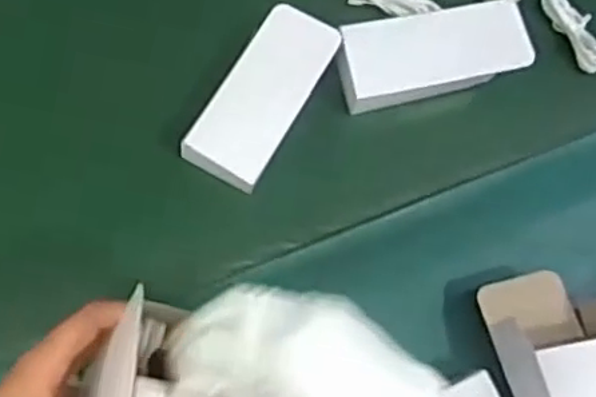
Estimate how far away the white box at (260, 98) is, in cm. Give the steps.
Edge pixels: (310, 15), (209, 174)
Physical span ≈ 14.8 cm
Span in the image = √((310 - 209)² + (174 - 15)²) = 188 px
Focal length ≈ 810 px
Distance = focal length × physical span / span in the image = 810 × 14.8 / 188 = 63.8 cm
